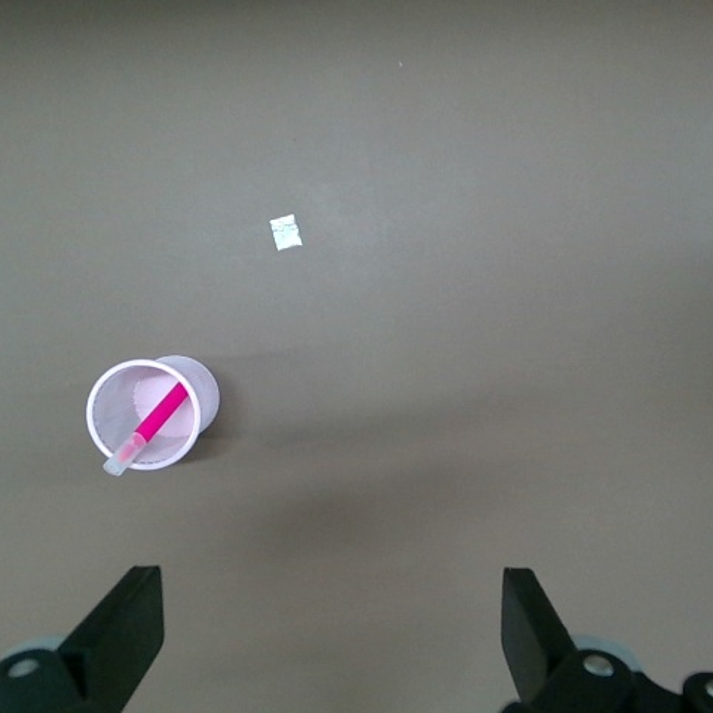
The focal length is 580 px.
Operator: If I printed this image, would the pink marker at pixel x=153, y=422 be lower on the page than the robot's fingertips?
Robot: No.
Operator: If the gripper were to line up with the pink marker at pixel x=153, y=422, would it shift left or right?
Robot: Going by the photo, left.
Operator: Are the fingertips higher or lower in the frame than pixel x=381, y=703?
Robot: The fingertips are higher in the frame.
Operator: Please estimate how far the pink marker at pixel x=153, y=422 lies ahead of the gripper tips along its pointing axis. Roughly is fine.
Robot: 0.31 meters forward.
